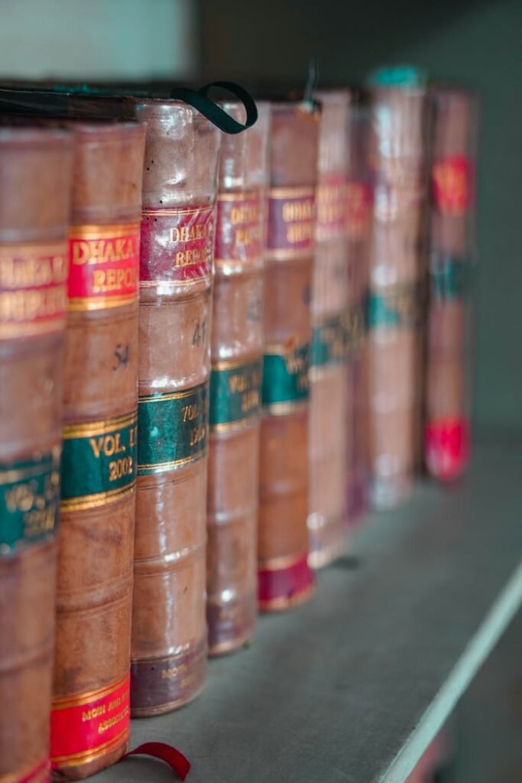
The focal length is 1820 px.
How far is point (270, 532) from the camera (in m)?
0.875
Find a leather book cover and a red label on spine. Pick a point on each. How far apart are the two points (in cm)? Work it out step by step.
Leather book cover: at (171, 404), depth ≈ 74.2 cm
Red label on spine: at (89, 724), depth ≈ 71.2 cm
Offset across the image ≈ 12.8 cm
Depth offset = 74.2 - 71.2 = 3.0 cm
Distance = sqrt(offset across the image^2 + depth offset^2) = sqrt(12.8^2 + 3.0^2) = 13.1 cm
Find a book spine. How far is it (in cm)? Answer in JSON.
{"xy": [98, 458], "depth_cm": 69.2}
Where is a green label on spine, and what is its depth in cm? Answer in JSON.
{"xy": [98, 462], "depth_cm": 69.2}
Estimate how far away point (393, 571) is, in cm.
95.9
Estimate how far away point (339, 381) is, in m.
0.957
